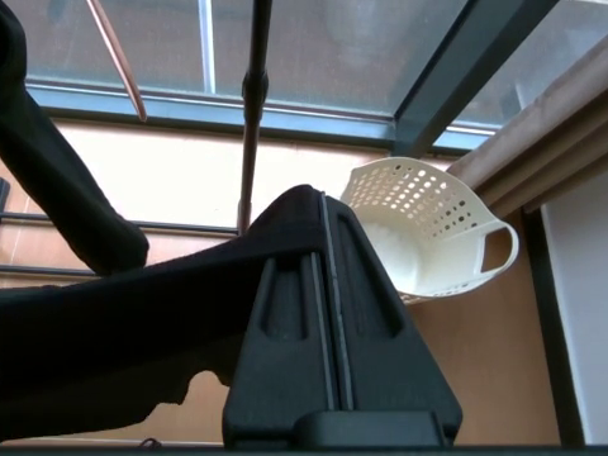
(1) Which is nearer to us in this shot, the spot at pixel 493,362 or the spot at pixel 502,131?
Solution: The spot at pixel 502,131.
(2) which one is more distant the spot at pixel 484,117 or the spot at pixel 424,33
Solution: The spot at pixel 484,117.
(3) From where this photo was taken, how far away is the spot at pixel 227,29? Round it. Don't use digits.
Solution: One hundred thirteen centimetres.
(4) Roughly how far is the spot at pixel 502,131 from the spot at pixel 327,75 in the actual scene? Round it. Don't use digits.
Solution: Fifty-four centimetres.
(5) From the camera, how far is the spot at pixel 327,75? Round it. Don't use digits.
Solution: One hundred thirty centimetres.
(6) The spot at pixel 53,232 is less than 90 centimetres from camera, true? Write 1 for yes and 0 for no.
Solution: 0
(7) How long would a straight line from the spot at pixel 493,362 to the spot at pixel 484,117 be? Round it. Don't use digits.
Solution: Eighty-two centimetres.
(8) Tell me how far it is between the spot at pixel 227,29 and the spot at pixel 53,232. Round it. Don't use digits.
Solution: Eighty centimetres.
